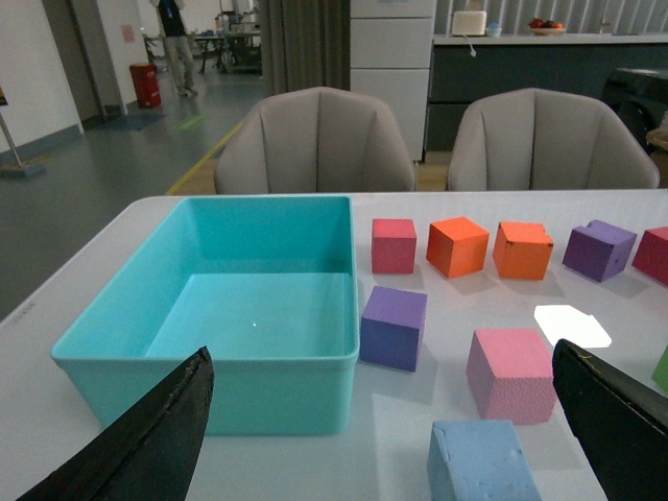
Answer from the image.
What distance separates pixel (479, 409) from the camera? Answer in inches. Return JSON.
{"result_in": 15.2}
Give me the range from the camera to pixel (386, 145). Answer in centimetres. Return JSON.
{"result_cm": 96.7}
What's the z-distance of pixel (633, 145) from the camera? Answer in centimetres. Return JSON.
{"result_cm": 95.8}
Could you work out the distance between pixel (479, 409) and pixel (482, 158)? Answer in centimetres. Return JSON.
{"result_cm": 76.0}
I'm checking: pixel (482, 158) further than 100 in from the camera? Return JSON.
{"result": false}
